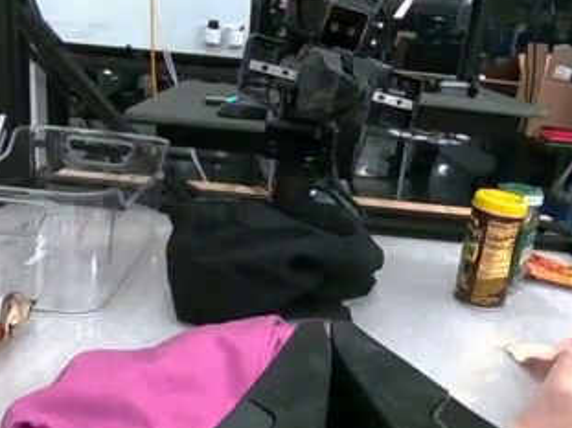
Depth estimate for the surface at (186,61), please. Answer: 2.860 meters.
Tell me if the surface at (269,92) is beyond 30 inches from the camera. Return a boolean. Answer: False
